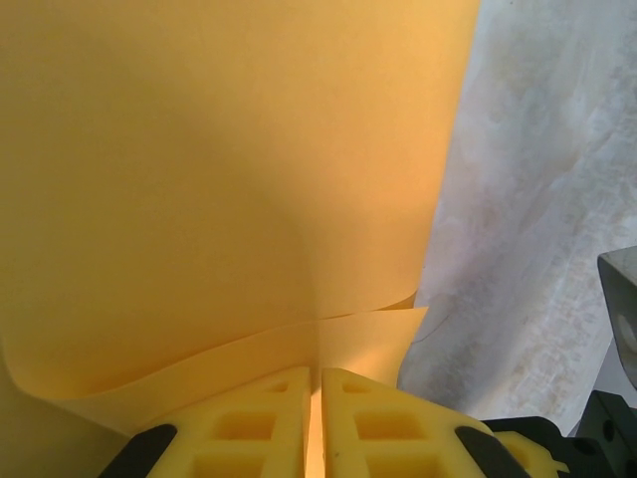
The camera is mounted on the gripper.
depth of the surface at (509, 284)
(Unit: centimeters) Answer in JSON. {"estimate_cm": 16.2}
Farther one, the surface at (475, 191) or the surface at (229, 210)? Answer in JSON. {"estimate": "surface at (475, 191)"}
Can you tell me which is farther away, the surface at (357, 152) or the surface at (45, 121)? Answer in JSON. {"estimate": "surface at (357, 152)"}
Along the viewing direction, how far away is the surface at (383, 214) (centimeters)? Answer in JSON. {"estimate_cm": 9.3}
i need the depth for the surface at (467, 432)
(Unit: centimeters) Answer in JSON. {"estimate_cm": 6.2}
